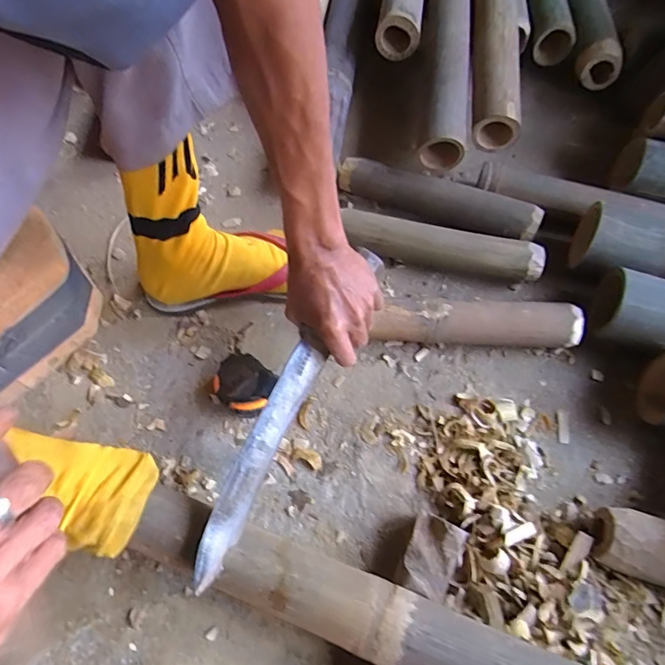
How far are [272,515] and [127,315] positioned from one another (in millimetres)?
288

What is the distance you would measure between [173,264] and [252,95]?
8.66 inches

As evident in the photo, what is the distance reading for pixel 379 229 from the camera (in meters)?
0.538

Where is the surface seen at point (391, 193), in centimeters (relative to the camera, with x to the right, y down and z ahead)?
(7.5, -17.7, 58.4)

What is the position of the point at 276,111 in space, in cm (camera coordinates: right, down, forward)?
(-3.7, -14.8, 30.7)

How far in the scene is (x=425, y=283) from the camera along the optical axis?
1.842 feet

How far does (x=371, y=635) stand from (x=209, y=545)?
5.52 inches

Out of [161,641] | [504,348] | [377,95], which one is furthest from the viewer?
[377,95]

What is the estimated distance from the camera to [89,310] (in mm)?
529

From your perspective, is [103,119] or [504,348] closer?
[103,119]

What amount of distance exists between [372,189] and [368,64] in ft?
0.748

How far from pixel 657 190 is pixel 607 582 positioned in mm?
422

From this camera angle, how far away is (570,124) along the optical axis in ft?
2.070

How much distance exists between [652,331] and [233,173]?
0.543 meters

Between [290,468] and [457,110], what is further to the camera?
[457,110]

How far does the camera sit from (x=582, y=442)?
47.2cm

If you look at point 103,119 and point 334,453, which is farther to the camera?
point 334,453

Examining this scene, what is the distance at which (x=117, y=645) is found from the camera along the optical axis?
40.2 cm

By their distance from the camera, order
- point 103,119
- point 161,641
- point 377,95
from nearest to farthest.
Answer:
point 103,119, point 161,641, point 377,95

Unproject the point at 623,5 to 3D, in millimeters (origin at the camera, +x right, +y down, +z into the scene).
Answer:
(500, -563, 789)

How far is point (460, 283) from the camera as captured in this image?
0.553 meters

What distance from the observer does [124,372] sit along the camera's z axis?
51.2cm

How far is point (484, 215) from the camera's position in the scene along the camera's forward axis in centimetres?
54.4
